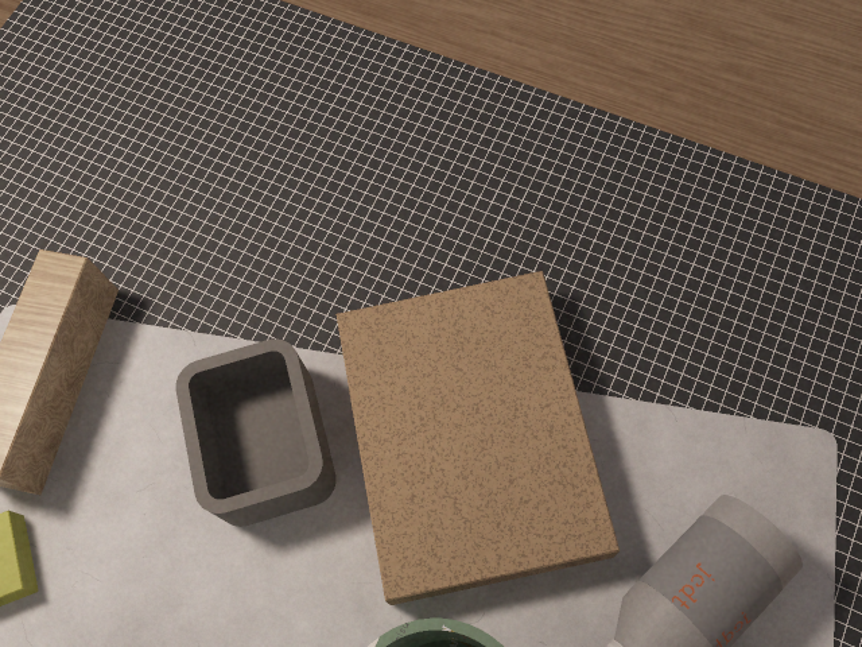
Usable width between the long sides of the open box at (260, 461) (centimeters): 5 centimeters
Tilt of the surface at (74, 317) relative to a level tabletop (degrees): 90°
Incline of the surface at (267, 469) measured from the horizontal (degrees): 0°
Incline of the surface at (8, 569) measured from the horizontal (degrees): 0°
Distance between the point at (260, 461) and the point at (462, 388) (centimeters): 12 centimeters
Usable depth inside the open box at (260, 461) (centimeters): 4 centimeters
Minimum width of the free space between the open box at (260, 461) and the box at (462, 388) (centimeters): 2 centimeters
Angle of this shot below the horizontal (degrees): 68°
